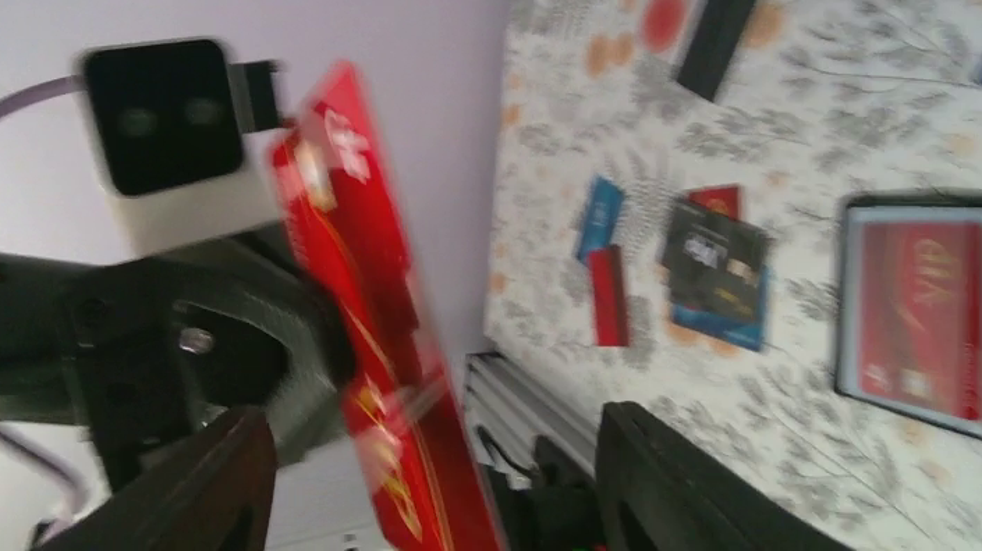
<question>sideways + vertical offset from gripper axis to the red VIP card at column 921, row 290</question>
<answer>8.6 inches to the right; 2.9 inches down</answer>
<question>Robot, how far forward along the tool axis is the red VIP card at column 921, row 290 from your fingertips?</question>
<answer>Approx. 6.6 inches</answer>
